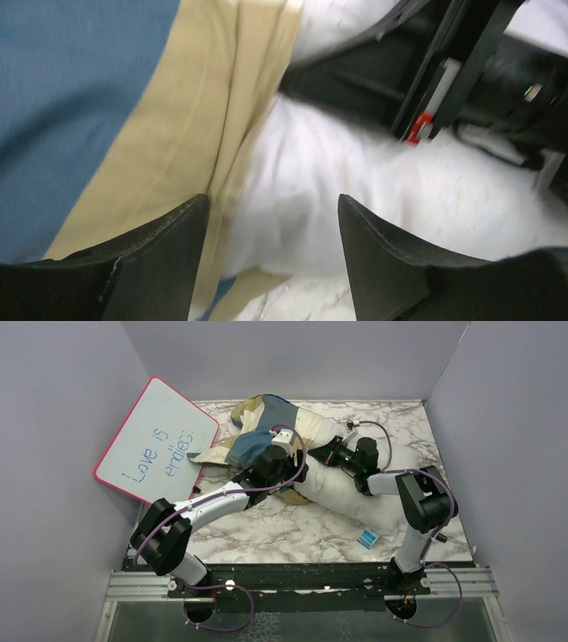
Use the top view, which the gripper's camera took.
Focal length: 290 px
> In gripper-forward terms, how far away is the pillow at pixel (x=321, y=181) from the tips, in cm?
Still 1.8 centimetres.
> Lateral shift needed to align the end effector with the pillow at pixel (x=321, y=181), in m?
Roughly 0.027 metres to the right.
